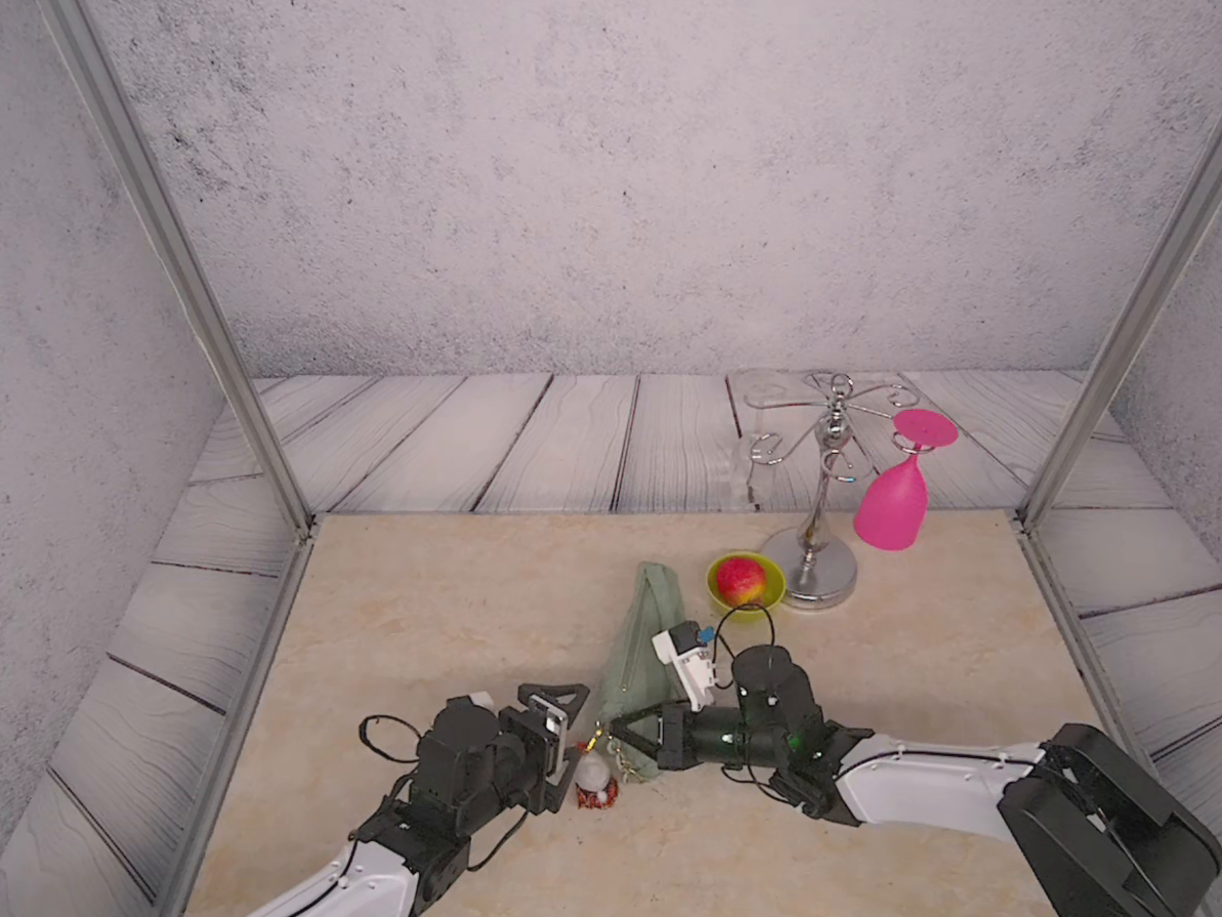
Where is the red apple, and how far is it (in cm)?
(743, 583), 106.5 cm
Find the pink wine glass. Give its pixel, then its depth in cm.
(889, 513), 99.2 cm
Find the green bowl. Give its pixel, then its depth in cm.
(746, 587), 106.8 cm
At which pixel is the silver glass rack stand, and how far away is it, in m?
(814, 568), 1.148 m
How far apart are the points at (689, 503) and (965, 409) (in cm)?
43.1
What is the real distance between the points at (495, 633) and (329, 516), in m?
0.388
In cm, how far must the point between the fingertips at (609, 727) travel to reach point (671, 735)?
8.1
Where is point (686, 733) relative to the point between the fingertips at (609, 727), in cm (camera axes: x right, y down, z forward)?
7.7, -0.9, -7.1
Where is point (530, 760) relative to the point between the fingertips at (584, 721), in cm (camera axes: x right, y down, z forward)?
-4.7, 1.9, -9.8
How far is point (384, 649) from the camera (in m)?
1.084
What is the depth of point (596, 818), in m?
0.916
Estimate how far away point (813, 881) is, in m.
0.868
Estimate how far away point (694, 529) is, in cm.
122.6
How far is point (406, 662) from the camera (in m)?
1.065
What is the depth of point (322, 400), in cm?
110.9
